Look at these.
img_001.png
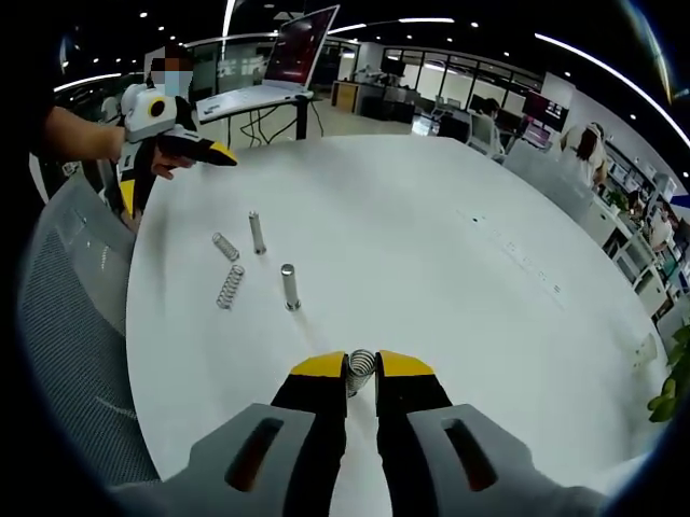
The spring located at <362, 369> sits 10.9 centimeters from the camera.
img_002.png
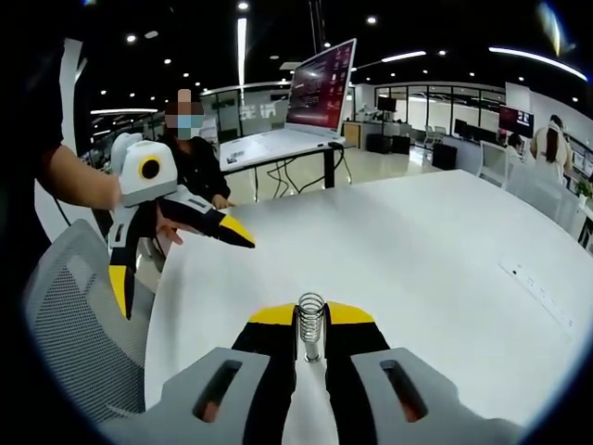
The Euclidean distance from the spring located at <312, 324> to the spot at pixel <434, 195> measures 55.1 centimeters.
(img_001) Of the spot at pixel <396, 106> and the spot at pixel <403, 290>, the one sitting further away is the spot at pixel <396, 106>.
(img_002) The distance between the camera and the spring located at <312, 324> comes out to 11.6 centimeters.
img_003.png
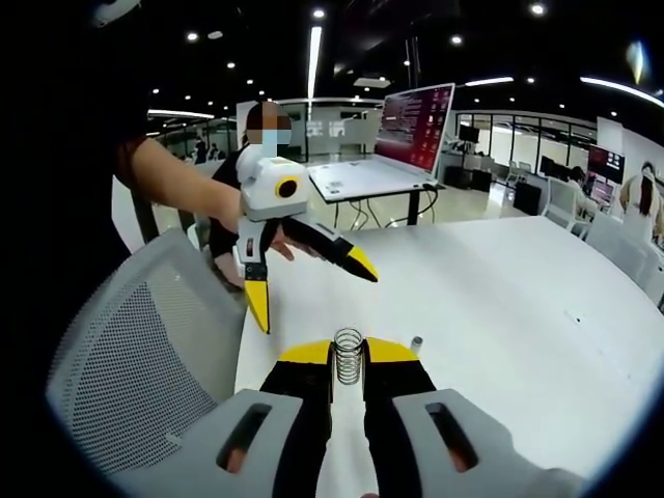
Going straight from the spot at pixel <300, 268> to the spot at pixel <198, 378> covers 29.1 centimeters.
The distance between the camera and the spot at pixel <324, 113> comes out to 513.0 centimeters.
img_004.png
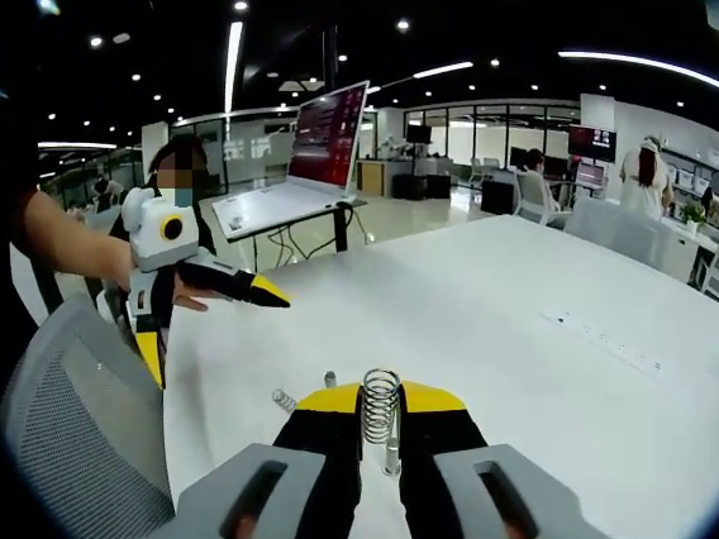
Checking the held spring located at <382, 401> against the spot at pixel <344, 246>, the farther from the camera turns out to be the spot at pixel <344, 246>.
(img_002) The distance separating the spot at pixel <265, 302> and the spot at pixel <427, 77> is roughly 648.4 centimeters.
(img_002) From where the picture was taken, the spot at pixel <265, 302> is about 23.3 centimeters away.
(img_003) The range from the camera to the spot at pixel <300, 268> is 43.6 centimeters.
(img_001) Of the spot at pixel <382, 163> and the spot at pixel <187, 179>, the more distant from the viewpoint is the spot at pixel <382, 163>.
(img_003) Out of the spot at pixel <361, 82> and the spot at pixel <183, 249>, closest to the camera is the spot at pixel <183, 249>.
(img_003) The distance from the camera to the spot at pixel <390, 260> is 45.4 centimeters.
